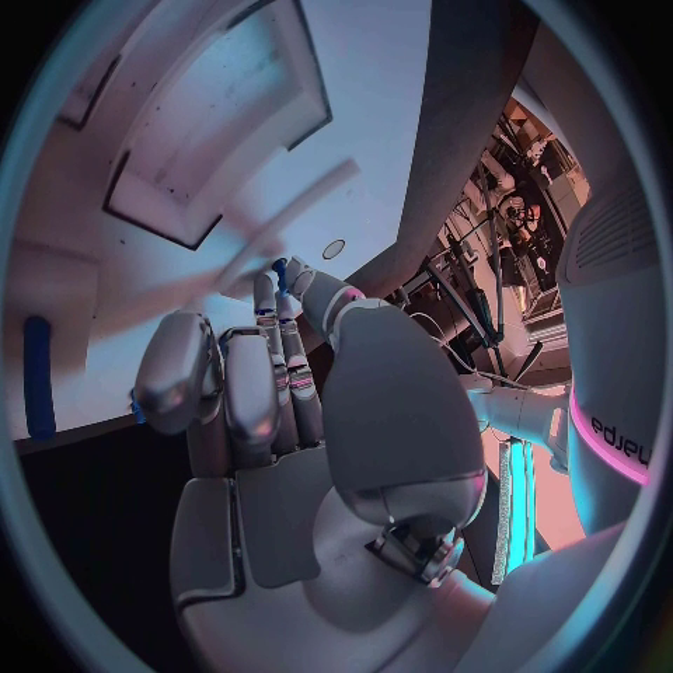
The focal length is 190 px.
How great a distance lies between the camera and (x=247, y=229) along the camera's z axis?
9.5 cm

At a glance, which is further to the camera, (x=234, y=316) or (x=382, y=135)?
(x=234, y=316)

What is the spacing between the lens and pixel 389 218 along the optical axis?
6.98 inches

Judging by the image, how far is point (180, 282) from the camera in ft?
0.298

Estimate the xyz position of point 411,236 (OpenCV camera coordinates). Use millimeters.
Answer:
(127, -126, 266)

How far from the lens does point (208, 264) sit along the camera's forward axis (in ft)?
0.315

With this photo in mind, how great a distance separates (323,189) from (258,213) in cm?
3.9

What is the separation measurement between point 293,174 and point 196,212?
5.1cm

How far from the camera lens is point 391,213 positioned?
0.568ft

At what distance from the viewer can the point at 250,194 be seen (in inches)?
3.02

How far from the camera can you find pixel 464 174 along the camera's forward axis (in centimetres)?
17.3

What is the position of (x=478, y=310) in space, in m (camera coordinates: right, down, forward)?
(0.541, -0.074, 0.563)

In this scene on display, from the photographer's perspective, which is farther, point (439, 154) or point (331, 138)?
point (439, 154)

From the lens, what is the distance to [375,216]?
15.9 centimetres

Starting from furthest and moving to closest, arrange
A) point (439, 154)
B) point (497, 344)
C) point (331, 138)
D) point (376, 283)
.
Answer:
1. point (497, 344)
2. point (376, 283)
3. point (439, 154)
4. point (331, 138)

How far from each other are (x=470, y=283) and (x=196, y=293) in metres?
0.761

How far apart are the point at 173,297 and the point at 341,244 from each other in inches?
5.39

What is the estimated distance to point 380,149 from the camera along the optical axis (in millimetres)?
94

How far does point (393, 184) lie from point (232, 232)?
0.414 feet

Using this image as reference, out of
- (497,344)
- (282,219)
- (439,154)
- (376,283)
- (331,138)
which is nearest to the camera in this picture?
(331,138)

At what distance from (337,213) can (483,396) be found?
485 mm

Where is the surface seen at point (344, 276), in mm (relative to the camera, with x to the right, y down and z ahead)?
(17, -61, 239)

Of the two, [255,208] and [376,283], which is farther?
[376,283]
